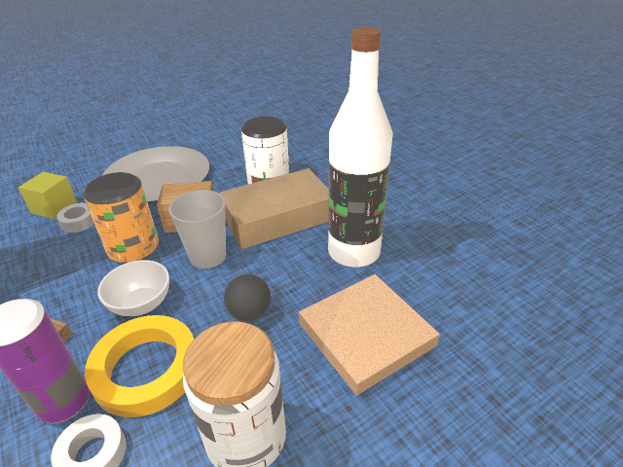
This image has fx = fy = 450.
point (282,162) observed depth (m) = 0.752
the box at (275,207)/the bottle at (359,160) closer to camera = bottle
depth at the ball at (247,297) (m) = 0.524
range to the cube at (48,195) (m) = 0.709
